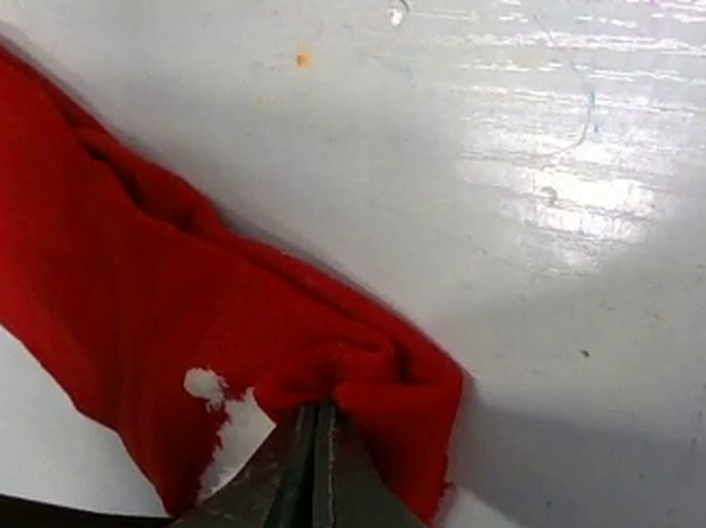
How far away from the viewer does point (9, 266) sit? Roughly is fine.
8in
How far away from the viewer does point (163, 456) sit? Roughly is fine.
7in
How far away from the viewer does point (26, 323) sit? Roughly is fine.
8in
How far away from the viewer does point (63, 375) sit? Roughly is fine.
8in
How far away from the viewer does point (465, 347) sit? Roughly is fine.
5in
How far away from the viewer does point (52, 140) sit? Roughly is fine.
7in
